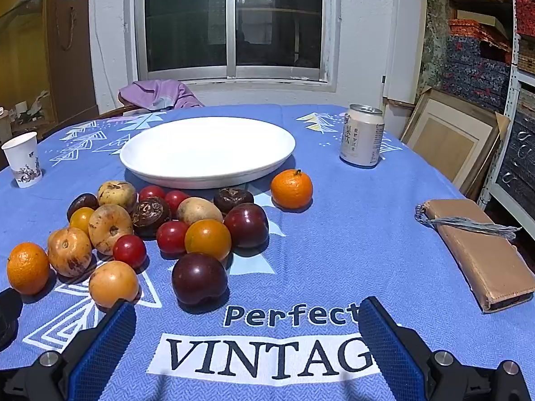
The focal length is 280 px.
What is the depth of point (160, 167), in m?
0.377
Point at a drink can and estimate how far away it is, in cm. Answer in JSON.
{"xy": [362, 135], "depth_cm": 37.0}
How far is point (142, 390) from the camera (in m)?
0.134
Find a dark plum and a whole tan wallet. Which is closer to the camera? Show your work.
Dark plum: at (199, 278), depth ≈ 18.0 cm
Whole tan wallet: at (481, 253), depth ≈ 20.3 cm
Compare the depths: 18.0 < 20.3
Closer to the camera: dark plum
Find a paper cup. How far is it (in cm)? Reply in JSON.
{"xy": [22, 159], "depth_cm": 34.2}
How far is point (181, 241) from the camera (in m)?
0.228
